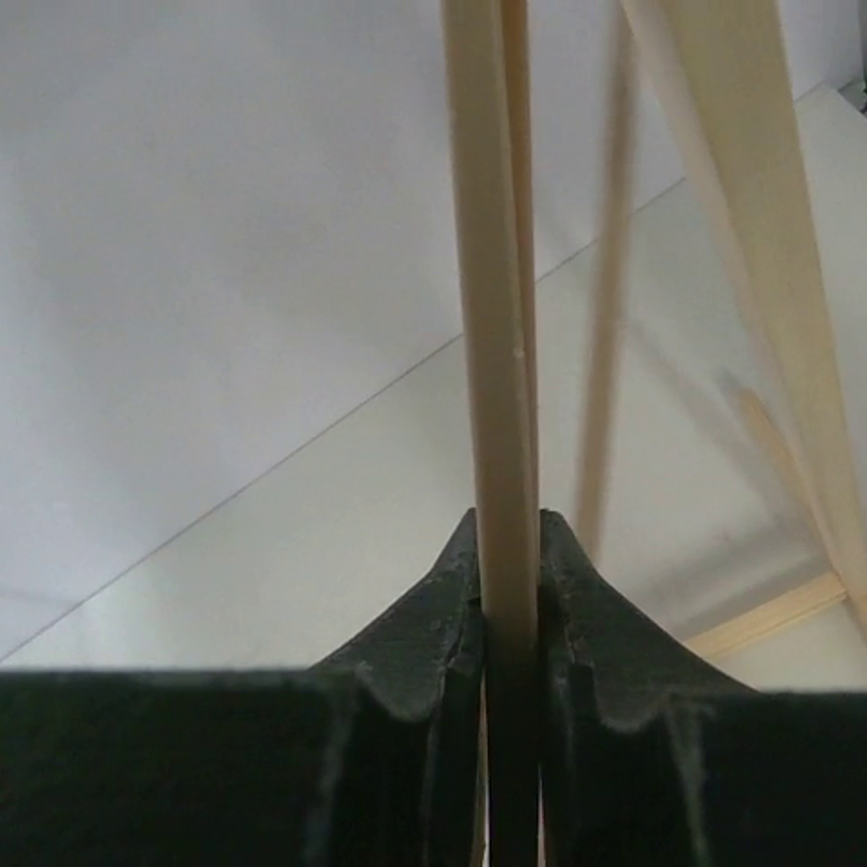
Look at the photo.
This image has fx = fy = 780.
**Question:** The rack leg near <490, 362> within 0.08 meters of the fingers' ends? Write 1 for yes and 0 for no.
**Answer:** 1

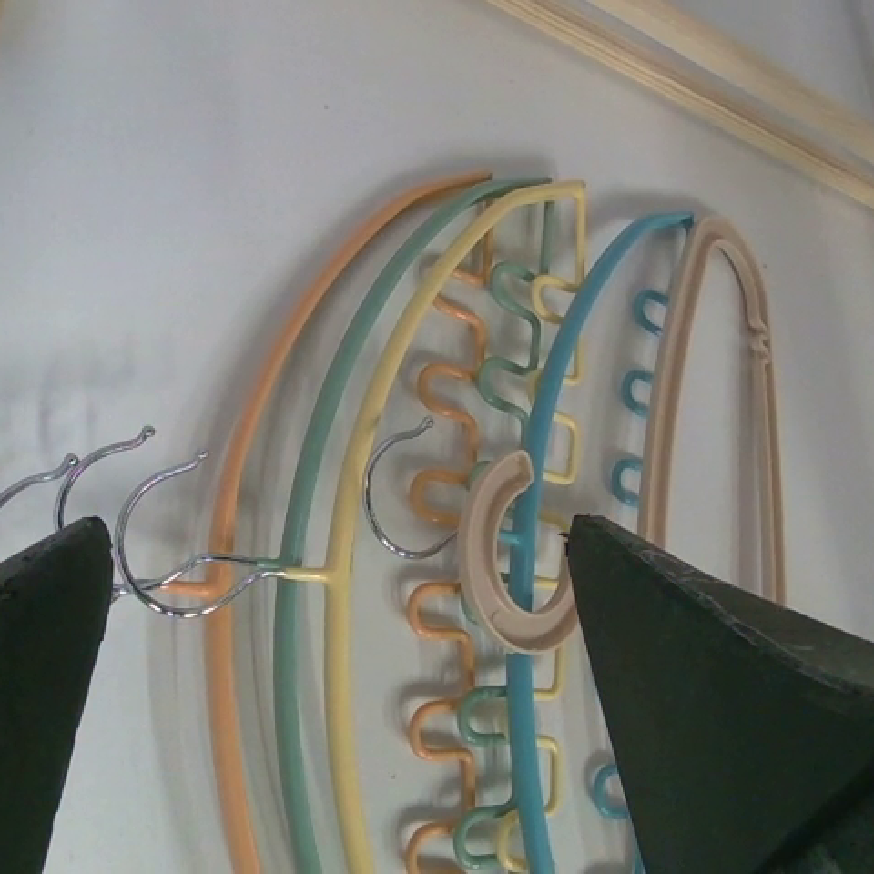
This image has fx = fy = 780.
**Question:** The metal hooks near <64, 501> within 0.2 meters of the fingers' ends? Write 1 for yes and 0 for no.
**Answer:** 1

